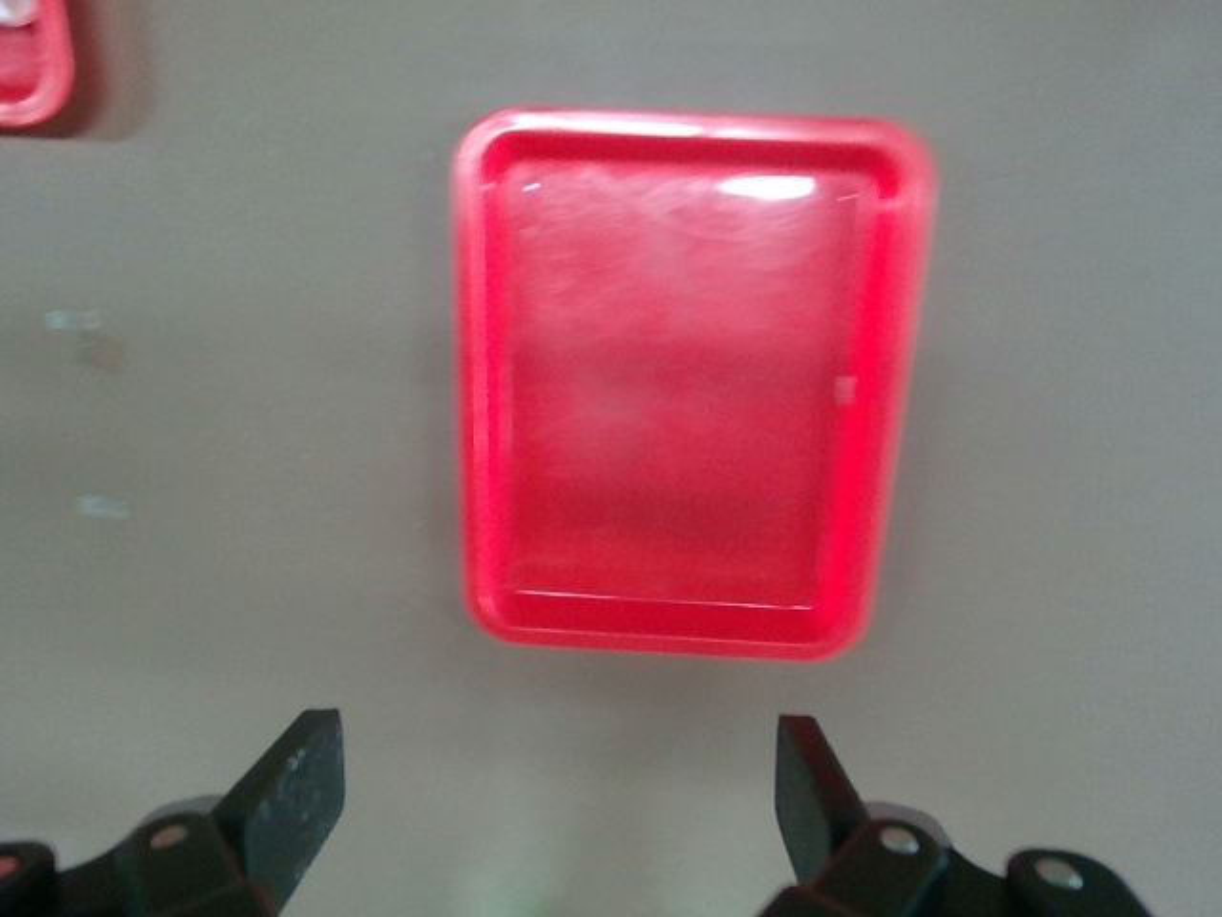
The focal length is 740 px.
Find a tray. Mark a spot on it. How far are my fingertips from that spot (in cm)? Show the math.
Where the fingertips would meet: at (567, 730), depth ≈ 16.4 cm
Tray: at (667, 381), depth ≈ 47.2 cm
Ahead = object depth - fingertip depth = 47.2 - 16.4 = 30.8 cm
Right of the fingertips ≈ 4.4 cm
Down from the fingertips ≈ -11.1 cm
Total distance = √(ahead² + right² + down²) = √(30.8² + 4.4² + (-11.1)²) = 33.0 cm
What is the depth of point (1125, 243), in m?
0.433
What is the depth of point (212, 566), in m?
0.531
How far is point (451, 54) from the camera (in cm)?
42.3
